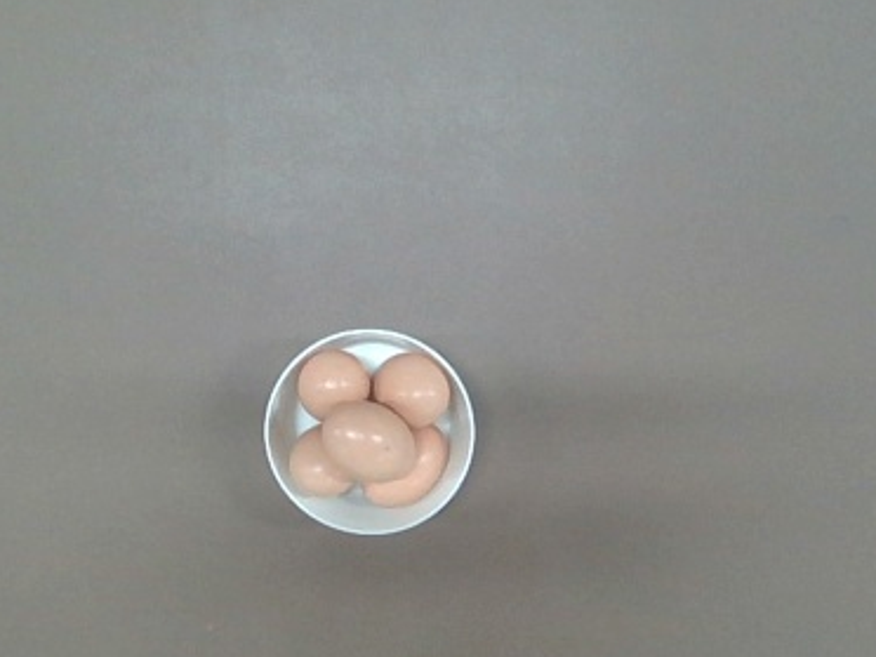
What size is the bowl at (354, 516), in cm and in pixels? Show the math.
True span ≈ 12.0 cm
Edge pixels: (264, 432), (474, 432)
Span in pixels = 474 - 264 = 210 px
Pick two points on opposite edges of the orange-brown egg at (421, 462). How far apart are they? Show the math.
True span ≈ 5.2 cm
Edge pixels: (383, 505), (444, 437)
Span in pixels = sqrt((444 - 383)^2 + (505 - 437)^2) = 91 px
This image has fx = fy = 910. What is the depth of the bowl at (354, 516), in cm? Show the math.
Distance = focal length * true span / span in pixels = 910 * 12.0 / 210 = 52.0 cm
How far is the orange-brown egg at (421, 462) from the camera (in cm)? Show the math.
Distance = focal length * true span / span in pixels = 910 * 5.2 / 91 = 52.0 cm
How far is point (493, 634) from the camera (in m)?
0.582
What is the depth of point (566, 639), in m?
0.582
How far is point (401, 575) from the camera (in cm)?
57.8
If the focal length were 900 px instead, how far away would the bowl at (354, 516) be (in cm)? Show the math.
Distance = focal length * true span / span in pixels = 900 * 12.0 / 210 = 51.4 cm
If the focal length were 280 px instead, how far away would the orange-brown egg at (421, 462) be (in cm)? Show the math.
Distance = focal length * true span / span in pixels = 280 * 5.2 / 91 = 16.0 cm
